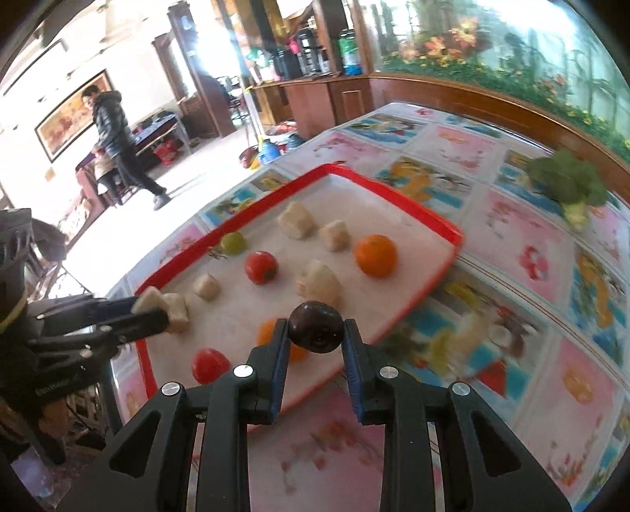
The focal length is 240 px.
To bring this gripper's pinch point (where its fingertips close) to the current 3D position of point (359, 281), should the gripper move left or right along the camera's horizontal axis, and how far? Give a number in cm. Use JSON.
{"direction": "right", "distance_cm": 3.8}

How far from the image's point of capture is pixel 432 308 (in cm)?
17.5

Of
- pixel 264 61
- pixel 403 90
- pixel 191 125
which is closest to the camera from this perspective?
pixel 403 90

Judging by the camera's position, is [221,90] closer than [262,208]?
No

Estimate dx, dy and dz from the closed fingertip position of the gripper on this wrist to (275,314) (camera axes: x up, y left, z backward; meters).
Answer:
(-0.008, 0.033, -0.072)

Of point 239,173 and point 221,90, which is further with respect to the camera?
point 221,90

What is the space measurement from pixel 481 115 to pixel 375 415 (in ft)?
4.03

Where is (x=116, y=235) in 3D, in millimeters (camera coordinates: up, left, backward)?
(315, 2252, -2088)

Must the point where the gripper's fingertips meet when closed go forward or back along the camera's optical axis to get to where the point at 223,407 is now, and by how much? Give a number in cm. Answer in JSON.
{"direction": "back", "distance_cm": 7.1}

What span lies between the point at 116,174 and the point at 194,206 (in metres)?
2.04

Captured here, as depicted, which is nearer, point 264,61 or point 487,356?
point 487,356

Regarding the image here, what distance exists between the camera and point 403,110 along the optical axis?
431mm

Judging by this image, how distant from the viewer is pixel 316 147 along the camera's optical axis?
376mm

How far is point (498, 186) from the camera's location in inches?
9.58

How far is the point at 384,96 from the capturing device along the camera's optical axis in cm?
106.3

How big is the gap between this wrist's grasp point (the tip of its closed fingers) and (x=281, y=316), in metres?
0.08

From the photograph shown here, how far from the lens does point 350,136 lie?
0.38 m

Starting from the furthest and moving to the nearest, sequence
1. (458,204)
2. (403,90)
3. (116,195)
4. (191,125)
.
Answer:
(191,125) → (116,195) → (403,90) → (458,204)

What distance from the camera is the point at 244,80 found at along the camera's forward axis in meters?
1.52

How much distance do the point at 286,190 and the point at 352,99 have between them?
1.24 m

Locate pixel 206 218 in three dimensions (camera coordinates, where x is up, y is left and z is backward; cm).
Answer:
(6.2, 14.9, -31.3)

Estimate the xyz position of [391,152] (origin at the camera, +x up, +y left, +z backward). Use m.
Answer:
(0.171, -0.122, -0.334)

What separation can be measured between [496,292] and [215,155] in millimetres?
3146

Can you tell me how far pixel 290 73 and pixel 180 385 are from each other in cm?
174.7

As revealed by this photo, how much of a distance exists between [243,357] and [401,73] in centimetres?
138.7

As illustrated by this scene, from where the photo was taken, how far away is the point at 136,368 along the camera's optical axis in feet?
0.63

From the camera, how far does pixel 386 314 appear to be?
17.9 cm
